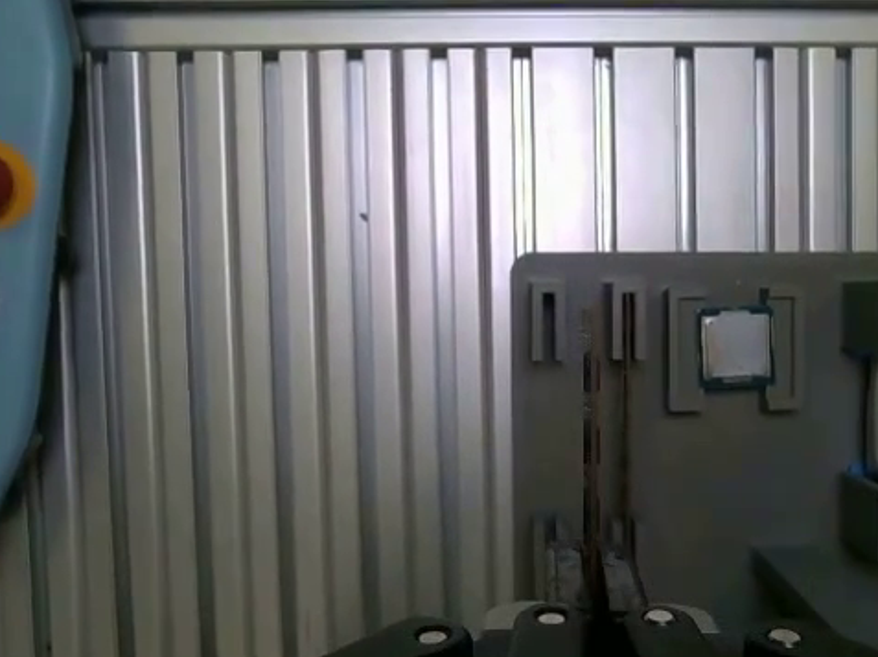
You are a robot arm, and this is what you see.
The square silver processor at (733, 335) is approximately 3 cm in width.
